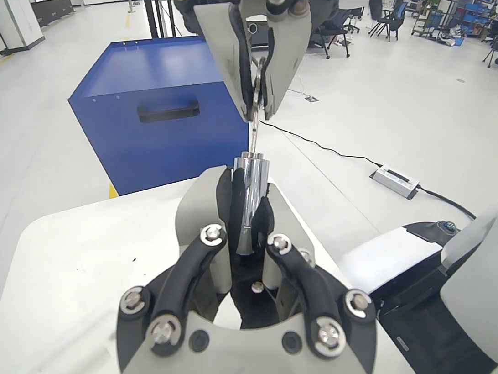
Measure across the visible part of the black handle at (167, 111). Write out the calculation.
True size ≈ 13.8 cm
Opposite edges: (138, 115), (198, 107)
Size in the image = √((198 − 138)² + (115 − 107)²) = 61 px
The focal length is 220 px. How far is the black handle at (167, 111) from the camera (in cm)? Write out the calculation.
Distance = focal length × true size / size in the image = 220 × 13.8 / 61 = 49.8 cm
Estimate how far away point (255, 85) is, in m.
0.11
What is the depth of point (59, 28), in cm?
490.4
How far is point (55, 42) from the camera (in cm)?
434.3
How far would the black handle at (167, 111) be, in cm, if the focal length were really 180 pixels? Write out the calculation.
Distance = focal length × true size / size in the image = 180 × 13.8 / 61 = 40.7 cm
